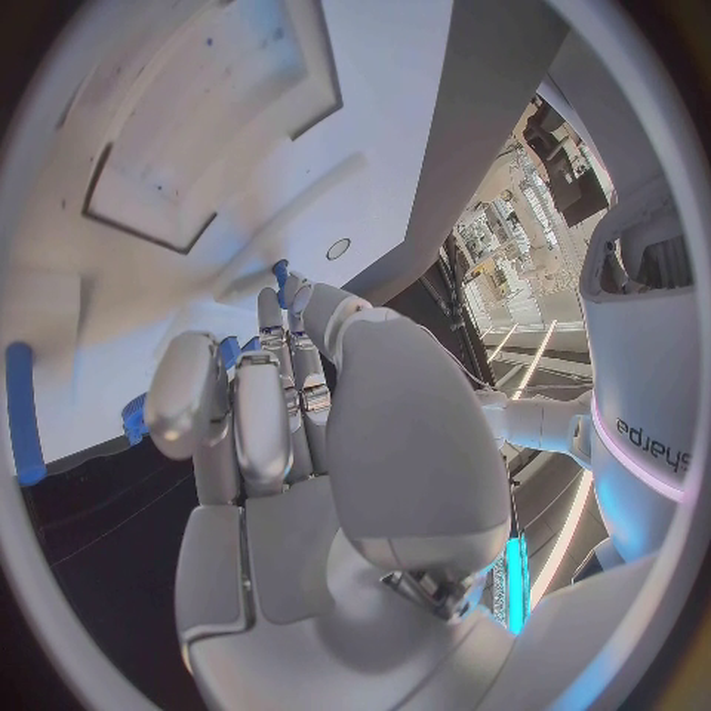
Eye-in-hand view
[request] Which is closer to the camera if you compare the point at (452, 187) and the point at (215, 261)? Reply in plain English.
[reply] The point at (215, 261).
[request] distance camera the point at (237, 197)
Measure in cm. Reply in plain English.
[reply] Close to 6.5 centimetres.
[request] What distance separates the point at (374, 225) from the camera in cm? Reply in plain English.
[reply] Roughly 16.6 centimetres from the viewpoint.
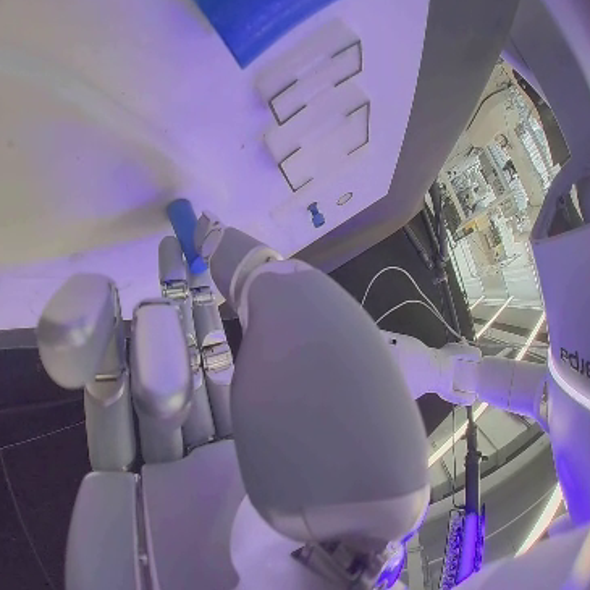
[request] Which is closer to the camera if you compare the point at (141, 198) and the point at (267, 62)? Reply in plain English.
[reply] The point at (267, 62).
[request] distance camera the small blue peg seen at (181, 230)
Measure in cm. Reply in plain English.
[reply] Close to 12.3 centimetres.
[request] What distance separates the point at (191, 160) from the camera in cm? Reply in plain English.
[reply] Roughly 11.4 centimetres from the viewpoint.
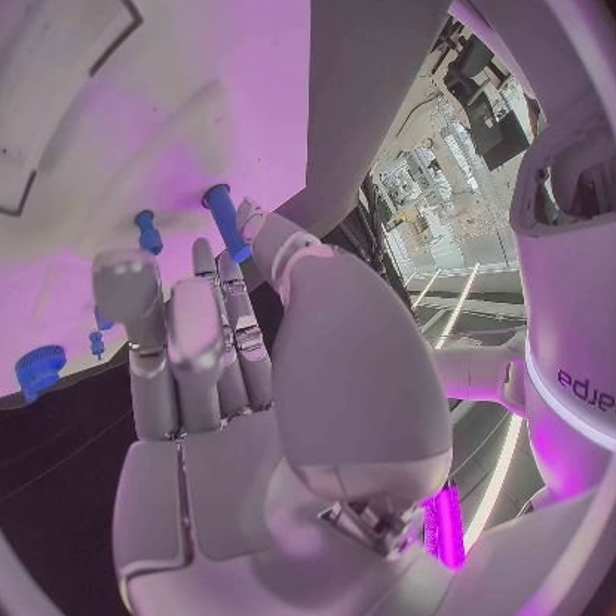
[request] Which is closer to the camera if you compare the point at (193, 153) and the point at (220, 207)? Reply in plain English.
[reply] The point at (193, 153).
[request] distance camera the upright blue peg seen at (227, 220)
Measure in cm. Reply in plain English.
[reply] Close to 11.5 centimetres.
[request] What distance separates the point at (405, 220) from the camera in cm? Reply in plain English.
[reply] Roughly 294.0 centimetres from the viewpoint.
